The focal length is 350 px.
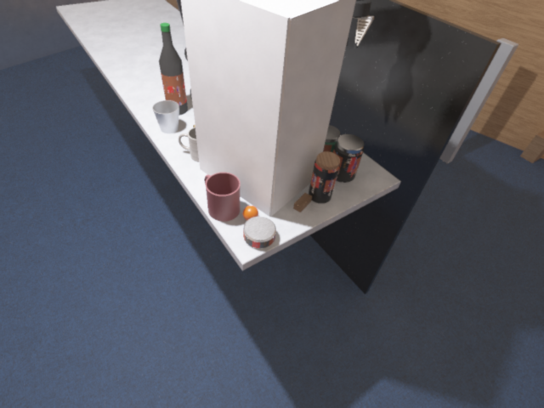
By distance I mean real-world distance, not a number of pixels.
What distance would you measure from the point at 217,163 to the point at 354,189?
1.375 ft

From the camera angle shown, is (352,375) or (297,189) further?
(352,375)

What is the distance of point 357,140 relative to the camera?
3.317 feet

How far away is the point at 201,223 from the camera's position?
6.625 feet

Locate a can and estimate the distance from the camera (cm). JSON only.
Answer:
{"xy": [259, 232], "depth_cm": 87.2}

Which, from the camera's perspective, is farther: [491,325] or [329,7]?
[491,325]

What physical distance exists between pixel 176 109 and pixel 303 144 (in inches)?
20.92

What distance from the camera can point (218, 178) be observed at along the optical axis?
933 millimetres

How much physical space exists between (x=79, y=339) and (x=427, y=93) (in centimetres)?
169.2

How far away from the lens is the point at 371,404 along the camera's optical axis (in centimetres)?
142.5

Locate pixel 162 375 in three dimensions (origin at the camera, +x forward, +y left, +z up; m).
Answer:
(1.447, 0.458, -0.718)

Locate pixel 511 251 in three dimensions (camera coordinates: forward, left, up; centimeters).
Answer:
(203.6, -141.2, -27.8)

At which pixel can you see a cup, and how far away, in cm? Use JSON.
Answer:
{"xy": [169, 119], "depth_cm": 113.7}

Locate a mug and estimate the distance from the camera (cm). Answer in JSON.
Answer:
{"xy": [225, 203], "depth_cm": 88.3}

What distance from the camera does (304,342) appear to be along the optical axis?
158.1 cm

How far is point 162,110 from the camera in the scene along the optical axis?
3.892ft

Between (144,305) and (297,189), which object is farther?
(144,305)

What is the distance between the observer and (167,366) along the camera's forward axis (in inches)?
57.93

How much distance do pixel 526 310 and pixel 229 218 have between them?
1.728 metres

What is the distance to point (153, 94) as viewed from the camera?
135.2 cm

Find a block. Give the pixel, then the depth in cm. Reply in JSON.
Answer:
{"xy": [303, 202], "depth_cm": 96.8}
